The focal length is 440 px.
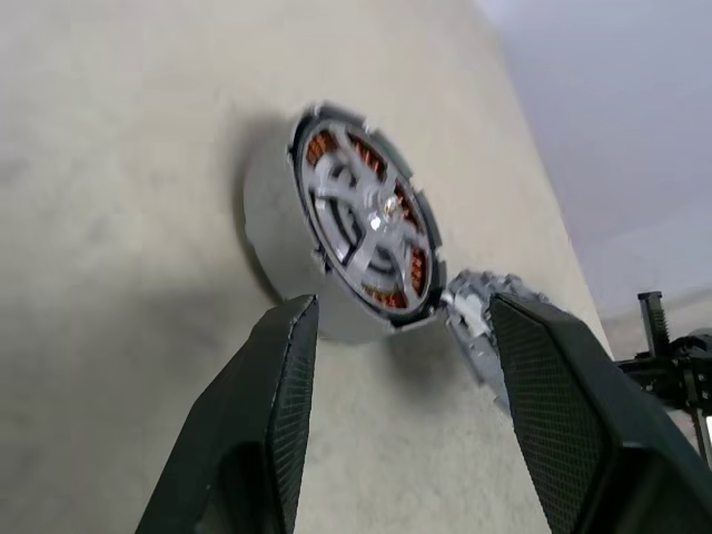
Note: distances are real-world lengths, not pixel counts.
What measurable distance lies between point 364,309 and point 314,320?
2.0 cm

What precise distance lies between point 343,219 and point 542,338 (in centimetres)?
6.1

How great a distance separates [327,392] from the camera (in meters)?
0.113

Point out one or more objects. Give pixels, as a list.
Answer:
- spoked rotor (367,224)
- lid (485,323)

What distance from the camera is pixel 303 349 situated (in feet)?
0.310

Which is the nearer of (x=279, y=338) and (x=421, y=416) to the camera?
(x=279, y=338)

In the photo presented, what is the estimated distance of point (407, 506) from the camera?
5.03 inches

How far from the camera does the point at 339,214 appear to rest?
0.116 meters

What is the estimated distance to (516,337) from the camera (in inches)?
3.34

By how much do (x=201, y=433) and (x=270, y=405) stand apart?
0.010m

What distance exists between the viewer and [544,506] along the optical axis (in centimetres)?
7.5

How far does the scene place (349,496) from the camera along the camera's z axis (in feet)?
0.356

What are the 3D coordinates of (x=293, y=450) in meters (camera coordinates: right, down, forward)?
(-0.010, 0.030, 0.072)

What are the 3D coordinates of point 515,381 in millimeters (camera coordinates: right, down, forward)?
(32, 22, 86)

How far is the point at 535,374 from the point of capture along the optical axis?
76mm

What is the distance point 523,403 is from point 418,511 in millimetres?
70

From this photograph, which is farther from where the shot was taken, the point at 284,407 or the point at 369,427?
the point at 369,427

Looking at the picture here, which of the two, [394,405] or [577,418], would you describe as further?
[394,405]
